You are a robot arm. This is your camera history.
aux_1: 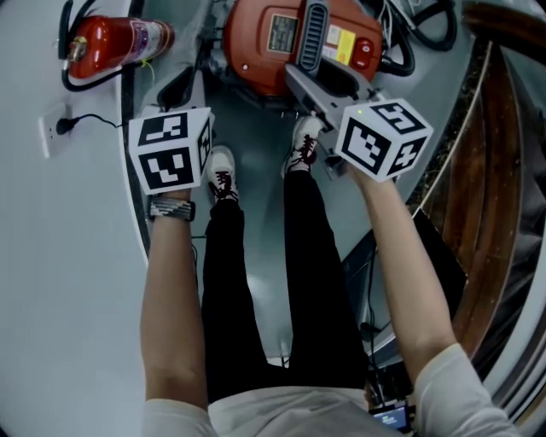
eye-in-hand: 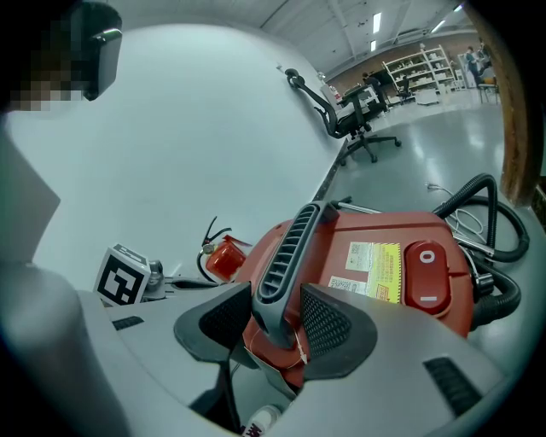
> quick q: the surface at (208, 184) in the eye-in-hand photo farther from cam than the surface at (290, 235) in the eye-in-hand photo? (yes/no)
Yes
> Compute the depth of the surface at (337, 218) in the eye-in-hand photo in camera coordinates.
Roughly 0.143 meters
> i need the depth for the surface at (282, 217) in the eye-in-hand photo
Roughly 0.729 meters
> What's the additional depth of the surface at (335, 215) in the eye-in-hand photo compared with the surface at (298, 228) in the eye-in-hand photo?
Roughly 0.022 meters
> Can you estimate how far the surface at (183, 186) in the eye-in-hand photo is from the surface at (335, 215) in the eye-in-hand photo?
Roughly 0.521 meters
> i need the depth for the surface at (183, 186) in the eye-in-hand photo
Roughly 0.428 meters
